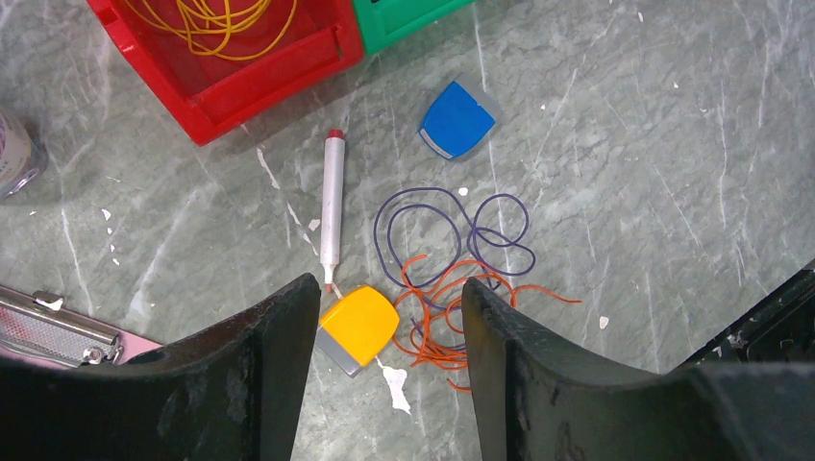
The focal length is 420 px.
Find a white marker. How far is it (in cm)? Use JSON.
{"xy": [334, 141], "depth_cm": 28.3}
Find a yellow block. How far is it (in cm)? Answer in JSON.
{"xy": [360, 322], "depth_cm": 27.4}
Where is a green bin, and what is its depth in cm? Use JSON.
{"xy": [388, 18], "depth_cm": 26.0}
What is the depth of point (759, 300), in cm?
37.8
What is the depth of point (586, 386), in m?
0.048
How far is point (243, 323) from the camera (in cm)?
9.6
